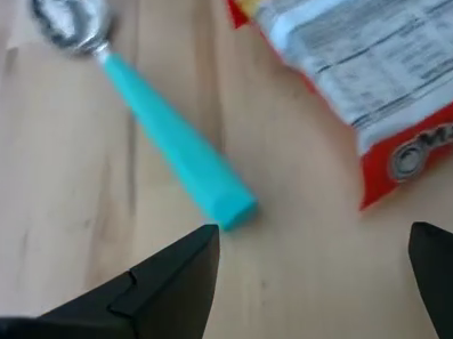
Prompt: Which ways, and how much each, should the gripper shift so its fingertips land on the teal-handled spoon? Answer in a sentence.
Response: Shift 125 millimeters to the left, 74 millimeters up and 117 millimeters forward.

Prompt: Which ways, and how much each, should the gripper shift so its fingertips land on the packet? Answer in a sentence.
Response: Shift 36 millimeters to the right, 54 millimeters up and 34 millimeters forward.

